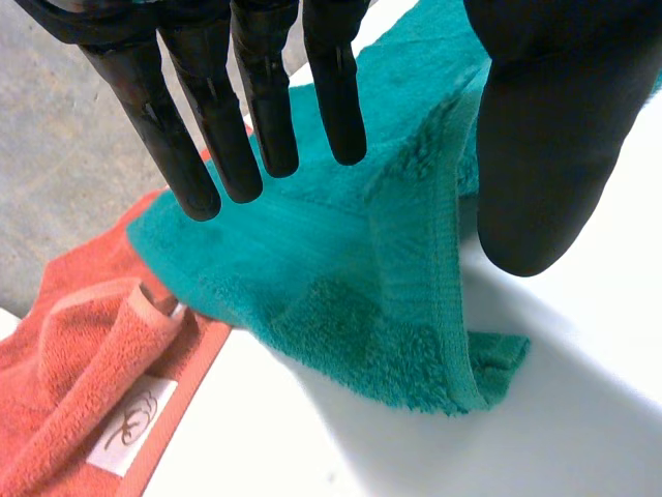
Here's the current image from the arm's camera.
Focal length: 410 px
Depth of point x=590, y=332 from the viewer? In cm, please. A rough figure will do. 13 centimeters
Say the depth of point x=162, y=386. In cm, please. A rough figure will do. 23 centimeters
Measure how far point x=72, y=163 and point x=590, y=332 are from each other. In cm, please. A rough figure will do. 66 centimeters
How much greater is the camera distance to point x=72, y=163 than to point x=383, y=447? In cm, please. A rough figure will do. 44 centimeters
What is the range offset of point x=145, y=158 behind point x=268, y=352? In cm, please. A rough figure will do. 41 centimeters
How far would I have to move to get from point x=383, y=447 to point x=268, y=352 in a straight line? In cm, please. A rough figure will do. 9 centimeters
How distant is point x=460, y=481 from point x=162, y=386? In cm, please. A rough figure will do. 17 centimeters
